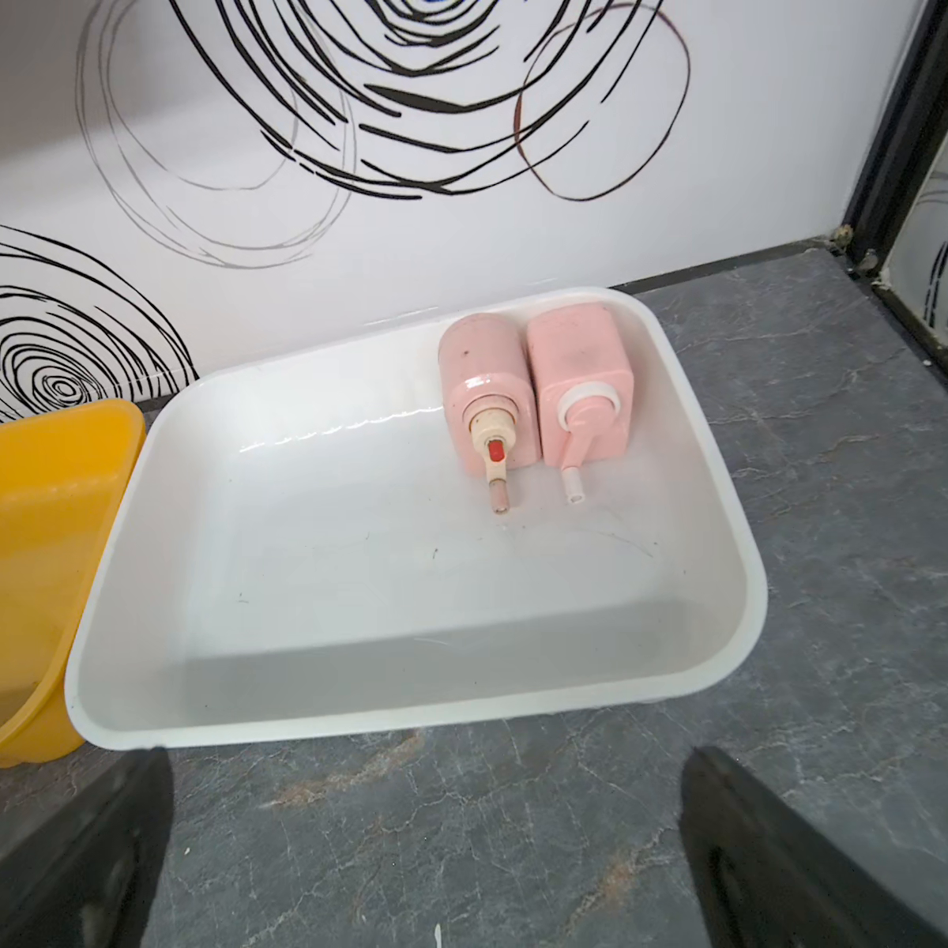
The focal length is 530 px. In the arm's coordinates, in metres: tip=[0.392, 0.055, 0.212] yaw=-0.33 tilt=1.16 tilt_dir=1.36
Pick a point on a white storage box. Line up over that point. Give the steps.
White storage box: pixel (418, 713)
Going straight down, the gripper lands at: (542, 872)
Error right in the picture ≈ -0.039 m
Error up in the picture ≈ 0.048 m
Picture right, in the arm's axes = (cos(yaw), sin(yaw)) = (cos(-0.33), sin(-0.33)) = (0.946, -0.324)
Picture up, in the arm's axes = (-sin(yaw), cos(yaw)) = (0.324, 0.946)
Move = error right · picture right + error up · picture up = -0.039 · (0.946, -0.324) + 0.048 · (0.324, 0.946) = (-0.021, 0.058) m
Goal = tip + move = (0.392, 0.055) + (-0.021, 0.058) = (0.371, 0.113) m
Distance to move = √((-0.021)² + 0.058²) = 0.062 m
Lined up before the move (within 0.02 m)? 0.062 ≥ 0.02, so no
